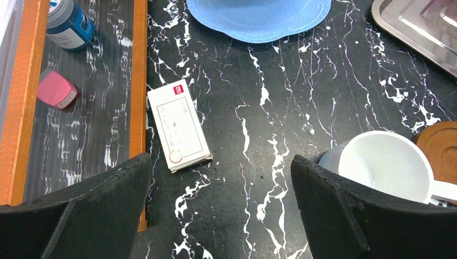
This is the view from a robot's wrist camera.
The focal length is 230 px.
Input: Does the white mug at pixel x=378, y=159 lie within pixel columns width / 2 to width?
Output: yes
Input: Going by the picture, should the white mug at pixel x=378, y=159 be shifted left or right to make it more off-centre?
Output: right
